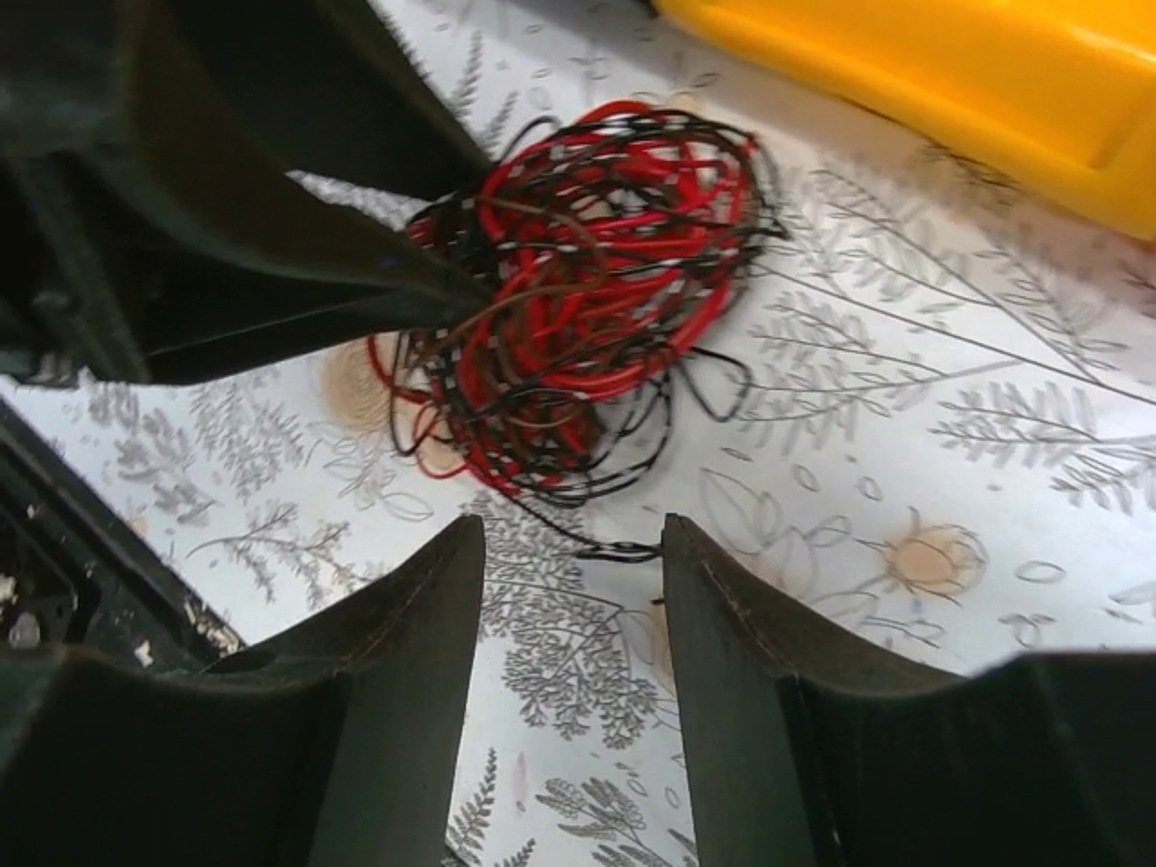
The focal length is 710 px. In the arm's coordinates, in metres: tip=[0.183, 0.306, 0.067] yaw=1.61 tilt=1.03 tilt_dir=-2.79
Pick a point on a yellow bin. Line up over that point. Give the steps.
Yellow bin: pixel (1037, 89)
Spot straight below the gripper: (661, 525)
Error right in the picture ~ 0.088 m
Error up in the picture ~ 0.081 m
Picture right, in the arm's axes = (cos(yaw), sin(yaw)) = (cos(1.61), sin(1.61)) = (-0.039, 0.999)
Picture up, in the arm's axes = (-sin(yaw), cos(yaw)) = (-0.999, -0.039)
Move = error right * picture right + error up * picture up = 0.088 * (-0.039, 0.999) + 0.081 * (-0.999, -0.039) = (-0.084, 0.085) m
Goal = tip + move = (0.183, 0.306) + (-0.084, 0.085) = (0.099, 0.391) m
Length of the move = sqrt((-0.084)**2 + 0.085**2) = 0.120 m
Already lined up (within 0.02 m)? 0.120 >= 0.02, so no
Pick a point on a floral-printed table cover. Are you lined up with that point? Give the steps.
Floral-printed table cover: pixel (932, 468)
Spot straight below the gripper: (661, 525)
Error right in the picture ~ 0.068 m
Error up in the picture ~ 0.014 m
Picture right, in the arm's axes = (cos(yaw), sin(yaw)) = (cos(1.61), sin(1.61)) = (-0.039, 0.999)
Picture up, in the arm's axes = (-sin(yaw), cos(yaw)) = (-0.999, -0.039)
Move = error right * picture right + error up * picture up = 0.068 * (-0.039, 0.999) + 0.014 * (-0.999, -0.039) = (-0.017, 0.067) m
Goal = tip + move = (0.183, 0.306) + (-0.017, 0.067) = (0.166, 0.373) m
Length of the move = sqrt((-0.017)**2 + 0.067**2) = 0.069 m
Lined up (within 0.02 m)? 0.069 >= 0.02, so no
